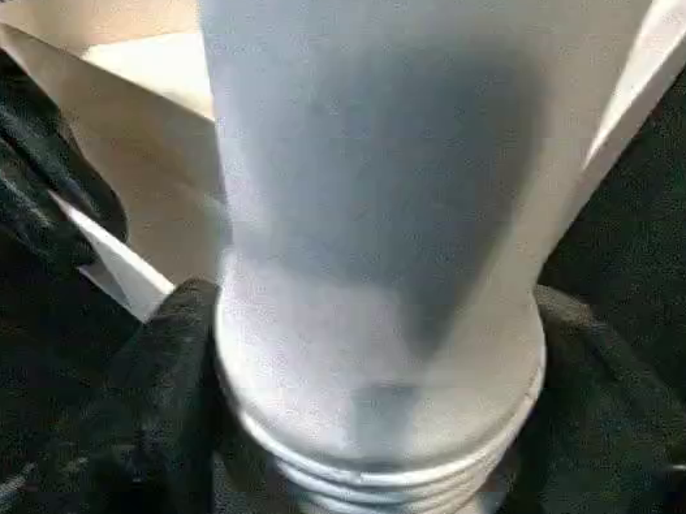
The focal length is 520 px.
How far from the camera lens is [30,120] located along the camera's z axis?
0.149 m

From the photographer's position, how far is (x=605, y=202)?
0.216 metres

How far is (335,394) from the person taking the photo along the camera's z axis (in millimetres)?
66

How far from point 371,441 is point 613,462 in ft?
0.101

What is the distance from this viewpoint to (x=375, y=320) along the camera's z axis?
2.32 inches

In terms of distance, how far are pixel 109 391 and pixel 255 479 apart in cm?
2.9

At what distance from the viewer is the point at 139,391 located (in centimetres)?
6.3

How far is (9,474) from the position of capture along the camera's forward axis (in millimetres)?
126

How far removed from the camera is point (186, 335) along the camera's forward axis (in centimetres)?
7.5

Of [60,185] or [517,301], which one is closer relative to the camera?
[517,301]

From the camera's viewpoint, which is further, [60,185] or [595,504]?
[60,185]

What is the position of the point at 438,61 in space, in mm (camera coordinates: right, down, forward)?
(8, -16, 41)

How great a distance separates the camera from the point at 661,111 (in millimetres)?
270

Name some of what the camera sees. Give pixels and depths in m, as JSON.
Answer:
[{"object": "threaded collar", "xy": [369, 479], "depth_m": 0.069}]

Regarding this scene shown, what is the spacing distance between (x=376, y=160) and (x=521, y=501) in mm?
115

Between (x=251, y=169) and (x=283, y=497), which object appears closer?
(x=251, y=169)

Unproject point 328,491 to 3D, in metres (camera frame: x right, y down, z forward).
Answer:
(-0.002, 0.033, 0.071)
